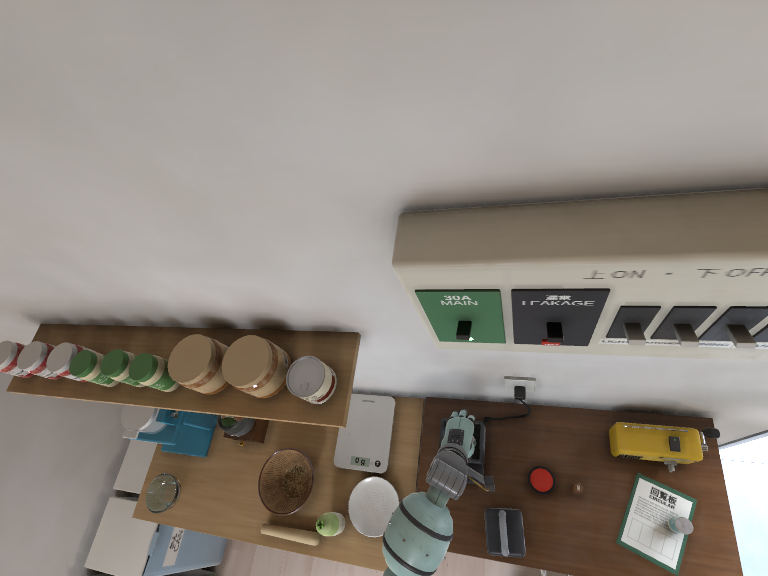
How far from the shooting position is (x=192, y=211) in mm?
505

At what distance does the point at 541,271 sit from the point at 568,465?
893mm

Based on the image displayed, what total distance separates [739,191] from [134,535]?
2172mm

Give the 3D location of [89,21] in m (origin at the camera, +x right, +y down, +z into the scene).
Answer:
(-0.208, -0.188, 0.296)

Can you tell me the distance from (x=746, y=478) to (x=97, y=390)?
2.294 meters

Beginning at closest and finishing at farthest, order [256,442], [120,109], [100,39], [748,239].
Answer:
[100,39], [748,239], [120,109], [256,442]

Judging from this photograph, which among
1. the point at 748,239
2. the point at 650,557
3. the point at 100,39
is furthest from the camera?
the point at 650,557

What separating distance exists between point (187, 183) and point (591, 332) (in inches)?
19.06

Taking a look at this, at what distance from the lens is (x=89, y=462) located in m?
1.788

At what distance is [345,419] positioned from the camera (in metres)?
0.761

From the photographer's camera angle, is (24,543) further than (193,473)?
Yes

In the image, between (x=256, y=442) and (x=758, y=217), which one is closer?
(x=758, y=217)

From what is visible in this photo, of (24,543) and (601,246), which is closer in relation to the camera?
(601,246)

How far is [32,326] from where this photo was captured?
1151mm

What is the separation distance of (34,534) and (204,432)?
848 millimetres

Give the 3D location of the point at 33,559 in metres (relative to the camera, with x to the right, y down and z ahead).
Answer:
(-1.321, 1.023, 1.581)

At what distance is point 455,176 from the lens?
38.9cm

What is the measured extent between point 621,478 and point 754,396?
1.134 ft

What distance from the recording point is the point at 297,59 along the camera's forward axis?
30.1cm

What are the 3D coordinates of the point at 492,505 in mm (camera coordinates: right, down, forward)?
(279, 560, 1080)

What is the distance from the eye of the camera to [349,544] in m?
1.161

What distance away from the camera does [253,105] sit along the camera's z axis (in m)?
0.345

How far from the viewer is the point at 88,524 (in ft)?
5.846
